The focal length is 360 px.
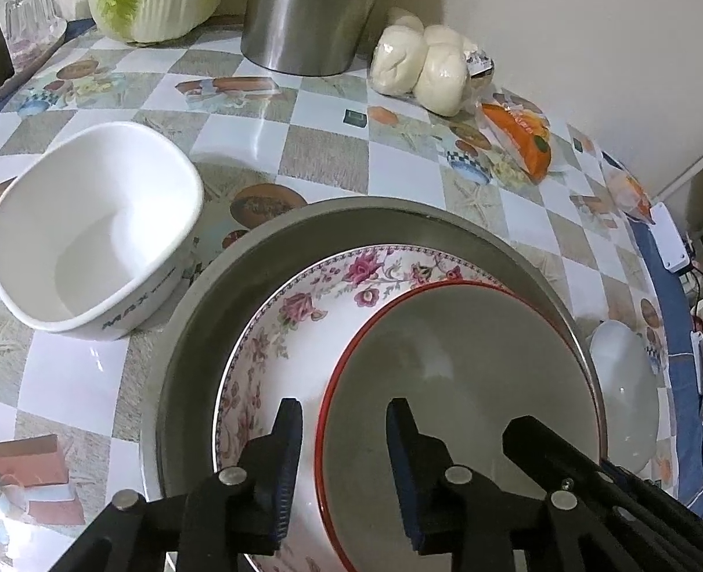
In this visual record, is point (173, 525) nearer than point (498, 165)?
Yes

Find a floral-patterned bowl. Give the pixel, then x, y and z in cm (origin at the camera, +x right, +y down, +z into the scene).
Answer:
(296, 314), at (-2.3, 1.2, 15.1)

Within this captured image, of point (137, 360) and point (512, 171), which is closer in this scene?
point (137, 360)

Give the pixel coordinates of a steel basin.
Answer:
(204,325)

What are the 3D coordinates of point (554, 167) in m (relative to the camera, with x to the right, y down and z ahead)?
(0.235, -0.142, 0.350)

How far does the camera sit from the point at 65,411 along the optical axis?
5.26 inches

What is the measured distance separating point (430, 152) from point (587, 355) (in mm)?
217

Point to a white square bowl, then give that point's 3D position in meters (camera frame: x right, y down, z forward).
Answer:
[99, 232], at (-0.156, -0.037, 0.180)

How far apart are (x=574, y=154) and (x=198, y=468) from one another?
22.70 inches

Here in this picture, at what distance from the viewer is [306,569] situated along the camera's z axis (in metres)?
0.10

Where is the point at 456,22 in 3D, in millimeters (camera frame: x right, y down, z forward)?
(141, -355, 364)

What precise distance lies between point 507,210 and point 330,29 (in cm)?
24.1

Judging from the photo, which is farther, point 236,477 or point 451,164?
point 451,164

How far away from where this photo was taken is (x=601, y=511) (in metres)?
0.07

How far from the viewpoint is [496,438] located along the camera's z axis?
0.14 meters

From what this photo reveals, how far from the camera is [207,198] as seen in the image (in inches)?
8.46

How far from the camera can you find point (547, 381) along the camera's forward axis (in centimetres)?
12.9

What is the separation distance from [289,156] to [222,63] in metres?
0.16

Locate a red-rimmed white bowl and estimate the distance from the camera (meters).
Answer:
(459,383), 0.145 meters

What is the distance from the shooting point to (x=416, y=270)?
0.585 feet

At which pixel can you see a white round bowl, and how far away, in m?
(624,383), 0.222 m

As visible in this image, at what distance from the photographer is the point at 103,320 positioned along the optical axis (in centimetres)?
11.7
